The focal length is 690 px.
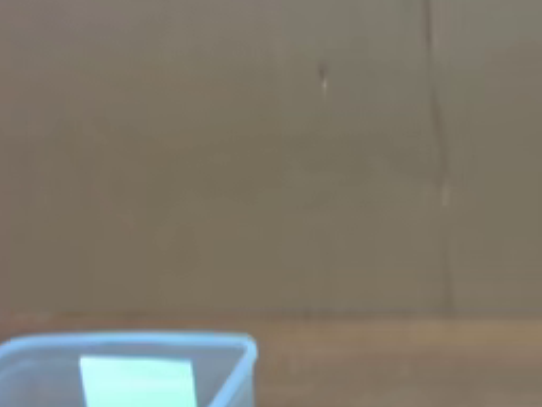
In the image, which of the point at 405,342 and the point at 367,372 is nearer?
the point at 367,372

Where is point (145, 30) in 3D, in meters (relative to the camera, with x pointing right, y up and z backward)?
(-0.111, 0.159, -0.671)

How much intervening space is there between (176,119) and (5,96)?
0.606ft

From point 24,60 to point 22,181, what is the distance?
127 mm

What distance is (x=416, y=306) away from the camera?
65.6 cm

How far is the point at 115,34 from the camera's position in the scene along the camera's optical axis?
68.3 centimetres

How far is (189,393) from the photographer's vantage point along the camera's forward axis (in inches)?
18.59

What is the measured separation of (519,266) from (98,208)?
0.429 meters

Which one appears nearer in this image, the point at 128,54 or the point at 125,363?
the point at 125,363

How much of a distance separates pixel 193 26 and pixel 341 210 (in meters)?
0.215

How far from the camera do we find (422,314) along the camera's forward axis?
0.656m

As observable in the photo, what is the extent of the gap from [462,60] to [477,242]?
167mm

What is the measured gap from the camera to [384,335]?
0.638 m

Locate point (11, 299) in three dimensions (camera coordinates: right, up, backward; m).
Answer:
(-0.281, -0.108, -0.835)

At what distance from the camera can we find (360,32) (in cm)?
59.6

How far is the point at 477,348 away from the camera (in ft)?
1.919

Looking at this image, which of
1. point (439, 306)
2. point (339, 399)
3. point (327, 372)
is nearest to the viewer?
point (339, 399)

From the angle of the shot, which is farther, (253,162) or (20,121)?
(20,121)

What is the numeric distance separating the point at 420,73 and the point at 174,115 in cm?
24.1

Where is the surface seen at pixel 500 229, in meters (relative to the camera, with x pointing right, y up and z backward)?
(0.209, -0.024, -0.602)

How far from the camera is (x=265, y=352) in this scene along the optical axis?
2.123 feet

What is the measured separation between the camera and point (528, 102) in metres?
0.559

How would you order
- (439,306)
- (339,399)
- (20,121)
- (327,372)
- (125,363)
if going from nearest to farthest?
1. (125,363)
2. (339,399)
3. (327,372)
4. (439,306)
5. (20,121)
